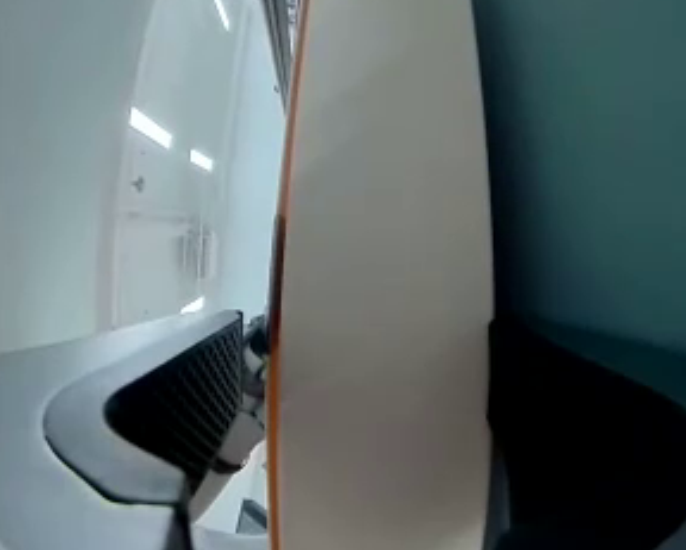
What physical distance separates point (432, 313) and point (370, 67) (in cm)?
6.5

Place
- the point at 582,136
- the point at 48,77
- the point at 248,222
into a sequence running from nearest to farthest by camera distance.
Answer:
the point at 582,136 < the point at 48,77 < the point at 248,222

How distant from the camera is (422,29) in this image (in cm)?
8.0

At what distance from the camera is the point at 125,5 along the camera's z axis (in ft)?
5.756

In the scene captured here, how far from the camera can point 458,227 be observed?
0.286ft

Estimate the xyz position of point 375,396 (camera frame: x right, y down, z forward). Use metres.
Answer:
(0.007, 0.029, 0.090)

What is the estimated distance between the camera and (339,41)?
3.19 inches

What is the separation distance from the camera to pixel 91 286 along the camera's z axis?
2075mm

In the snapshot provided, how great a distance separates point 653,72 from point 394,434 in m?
0.101

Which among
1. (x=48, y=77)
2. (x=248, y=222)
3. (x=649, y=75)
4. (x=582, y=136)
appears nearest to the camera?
(x=649, y=75)

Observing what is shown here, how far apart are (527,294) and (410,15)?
0.324ft

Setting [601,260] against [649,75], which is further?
[601,260]

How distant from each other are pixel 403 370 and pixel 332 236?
0.036m

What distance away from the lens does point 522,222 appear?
0.354ft

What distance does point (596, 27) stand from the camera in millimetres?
60

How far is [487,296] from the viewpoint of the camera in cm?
8.8

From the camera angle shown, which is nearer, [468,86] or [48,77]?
[468,86]

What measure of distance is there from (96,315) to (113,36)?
180.2cm

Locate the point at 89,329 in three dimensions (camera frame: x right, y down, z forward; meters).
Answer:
(-1.556, 0.434, 2.100)

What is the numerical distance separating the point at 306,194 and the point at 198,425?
0.196 ft

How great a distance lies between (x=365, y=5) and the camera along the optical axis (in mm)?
79

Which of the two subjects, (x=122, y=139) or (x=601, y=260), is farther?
(x=122, y=139)

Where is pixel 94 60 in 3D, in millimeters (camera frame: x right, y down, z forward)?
(-1674, -1242, 1785)
